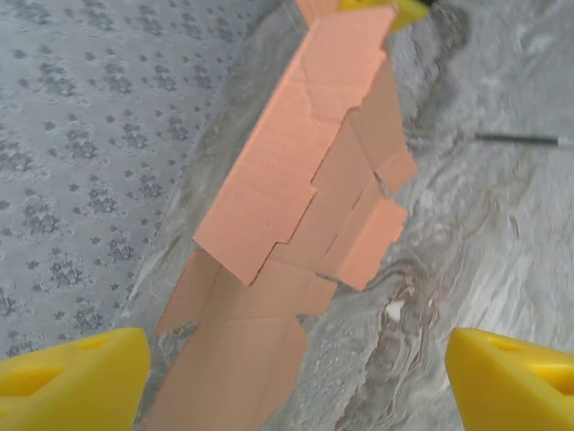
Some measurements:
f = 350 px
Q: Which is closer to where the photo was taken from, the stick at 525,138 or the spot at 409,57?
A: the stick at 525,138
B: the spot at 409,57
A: A: the stick at 525,138
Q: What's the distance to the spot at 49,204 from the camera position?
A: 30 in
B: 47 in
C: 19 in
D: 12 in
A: C: 19 in
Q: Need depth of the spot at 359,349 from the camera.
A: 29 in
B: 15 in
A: B: 15 in
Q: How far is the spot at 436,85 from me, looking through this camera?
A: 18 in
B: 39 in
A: A: 18 in
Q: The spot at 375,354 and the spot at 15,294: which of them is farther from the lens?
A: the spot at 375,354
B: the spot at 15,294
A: B: the spot at 15,294
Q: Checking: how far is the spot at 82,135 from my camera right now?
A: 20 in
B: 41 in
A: A: 20 in
